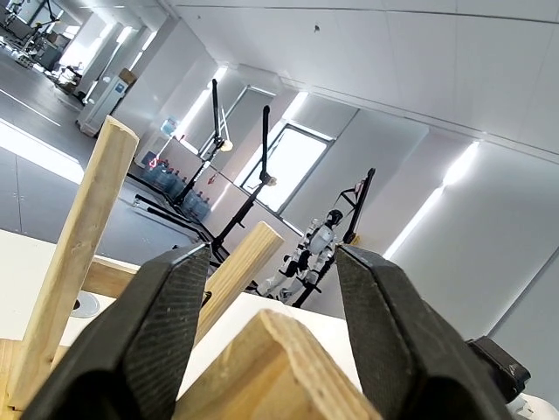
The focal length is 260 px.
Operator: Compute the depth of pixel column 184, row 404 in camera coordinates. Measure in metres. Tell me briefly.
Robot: Pixel column 184, row 404 sits about 0.072 metres away.
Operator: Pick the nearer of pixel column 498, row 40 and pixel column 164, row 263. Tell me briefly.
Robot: Pixel column 164, row 263 is nearer the lens.
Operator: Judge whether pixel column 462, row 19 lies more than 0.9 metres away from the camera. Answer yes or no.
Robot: Yes
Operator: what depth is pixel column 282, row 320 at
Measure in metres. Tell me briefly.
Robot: Looks like 0.069 metres.
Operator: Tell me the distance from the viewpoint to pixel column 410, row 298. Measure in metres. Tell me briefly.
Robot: Depth: 0.064 metres.
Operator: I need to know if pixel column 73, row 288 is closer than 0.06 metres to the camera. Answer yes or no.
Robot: No
